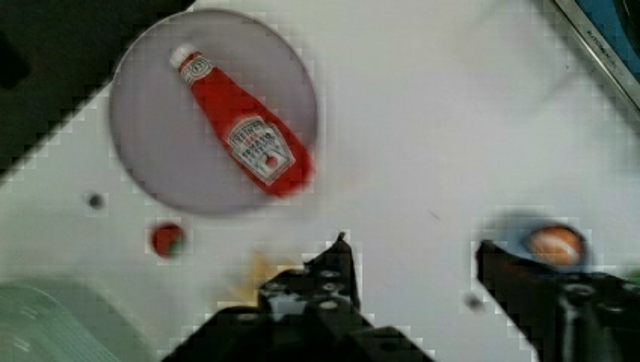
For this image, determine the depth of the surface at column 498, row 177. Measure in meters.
0.579
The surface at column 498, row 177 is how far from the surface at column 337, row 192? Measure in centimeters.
20.1
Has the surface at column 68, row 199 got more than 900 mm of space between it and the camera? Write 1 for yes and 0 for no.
0
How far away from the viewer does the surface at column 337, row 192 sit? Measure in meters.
0.574
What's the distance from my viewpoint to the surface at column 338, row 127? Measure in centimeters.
57.4
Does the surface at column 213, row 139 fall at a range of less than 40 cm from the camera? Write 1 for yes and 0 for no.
0
